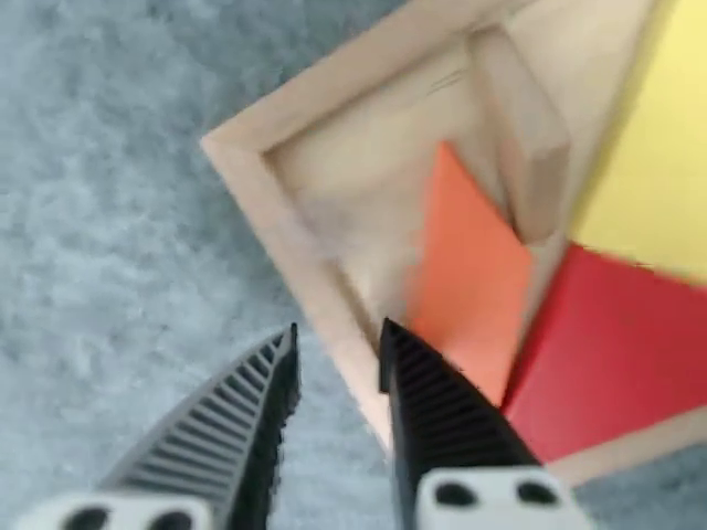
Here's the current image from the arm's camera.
Find the distance between the spot at (561, 511) and the camera.
[A] 0.068 metres
[B] 0.229 metres
[C] 0.125 metres
[D] 0.421 metres
-> A
Find the distance between the spot at (303, 294) and the camera.
[A] 0.117 metres
[B] 0.258 metres
-> A
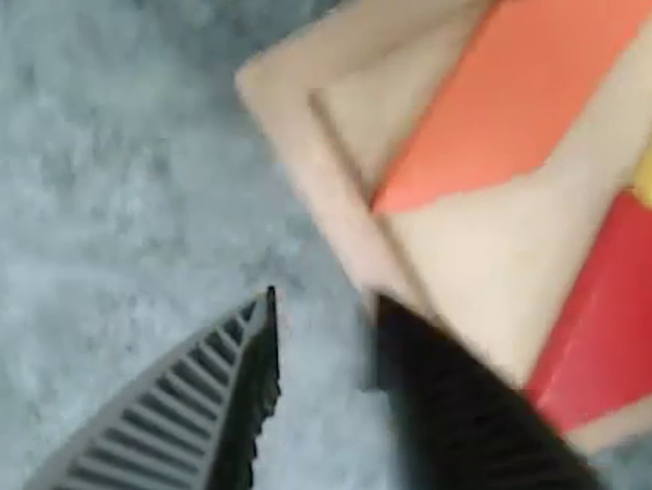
Find the distance between the spot at (293, 106) and the camera.
[A] 0.323 metres
[B] 0.083 metres
[C] 0.206 metres
[D] 0.131 metres
-> D
Find the distance between the spot at (351, 330) and the camera.
[A] 0.317 metres
[B] 1.133 metres
[C] 0.168 metres
[D] 0.599 metres
-> C
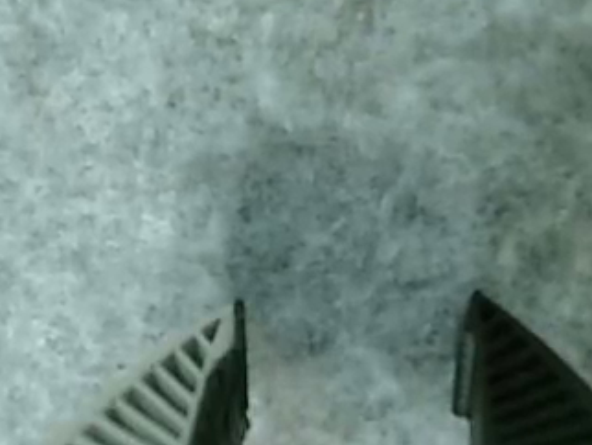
Find the distance between the spot at (412, 405) and the camera.
[A] 0.227 metres
[B] 0.032 metres
[C] 0.062 metres
[D] 0.118 metres
-> D
Find the distance between the spot at (432, 326) and the camera.
[A] 0.056 metres
[B] 0.236 metres
[C] 0.115 metres
[D] 0.027 metres
-> C
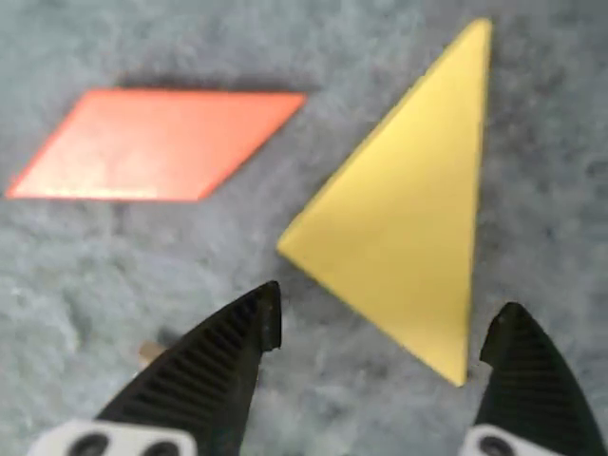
Find the distance between the spot at (305, 57) and the camera.
[A] 0.107 metres
[B] 0.283 metres
[C] 0.174 metres
-> A
Find the distance between the spot at (484, 290) and the camera.
[A] 0.225 metres
[B] 0.127 metres
-> B
